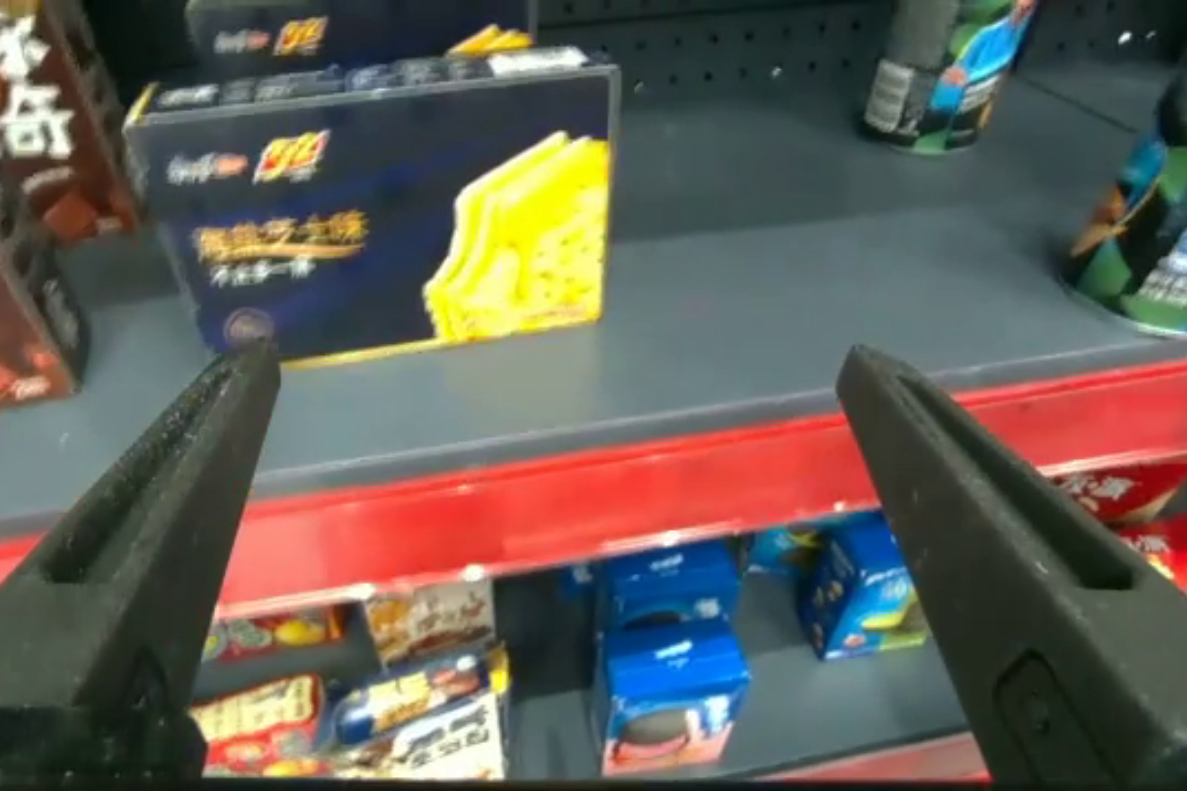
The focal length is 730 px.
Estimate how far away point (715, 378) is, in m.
0.289
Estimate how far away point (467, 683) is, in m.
0.466
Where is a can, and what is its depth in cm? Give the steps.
Pixel: (956, 36)
Endpoints: (887, 49), (999, 84)
Size in pixels = sqrt((999 - 887)**2 + (84 - 49)**2) = 117 px
Physical size ~ 6.3 cm
Depth = focal length * physical size / size in pixels = 730 * 6.3 / 117 = 39.3 cm
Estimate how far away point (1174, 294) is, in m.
0.294
